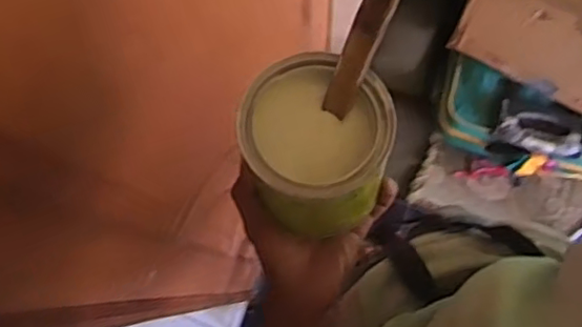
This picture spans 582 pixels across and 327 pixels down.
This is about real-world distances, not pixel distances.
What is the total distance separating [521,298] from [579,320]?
0.048 m

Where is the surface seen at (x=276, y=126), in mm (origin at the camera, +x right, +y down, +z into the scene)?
(-9, -26, 445)

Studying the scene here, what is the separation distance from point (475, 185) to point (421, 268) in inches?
46.81

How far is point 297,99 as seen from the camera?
0.451 m

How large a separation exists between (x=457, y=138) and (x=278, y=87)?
1.207 meters

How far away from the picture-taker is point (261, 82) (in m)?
0.440

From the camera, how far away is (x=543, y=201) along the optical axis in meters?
1.620

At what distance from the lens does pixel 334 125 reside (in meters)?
0.457

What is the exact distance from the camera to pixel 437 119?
1.608 m

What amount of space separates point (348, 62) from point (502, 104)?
110.6 centimetres

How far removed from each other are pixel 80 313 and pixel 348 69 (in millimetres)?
384

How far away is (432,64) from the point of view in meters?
1.618

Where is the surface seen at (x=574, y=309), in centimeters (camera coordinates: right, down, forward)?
(16.4, 8.3, 37.7)

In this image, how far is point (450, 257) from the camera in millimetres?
536

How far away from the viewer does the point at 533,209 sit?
64.13 inches

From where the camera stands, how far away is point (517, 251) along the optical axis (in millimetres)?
532

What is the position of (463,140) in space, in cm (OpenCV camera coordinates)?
(42.4, -5.9, 155.6)

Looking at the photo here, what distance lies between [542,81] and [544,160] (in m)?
0.188
